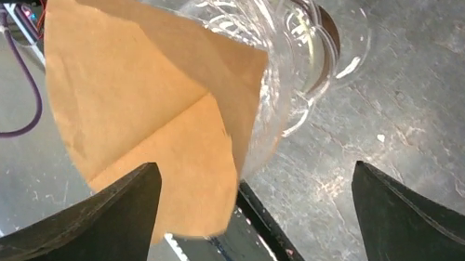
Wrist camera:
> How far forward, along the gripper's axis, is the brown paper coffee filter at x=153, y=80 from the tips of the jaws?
47 mm.
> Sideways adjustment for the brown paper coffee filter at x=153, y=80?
Left 45 mm.
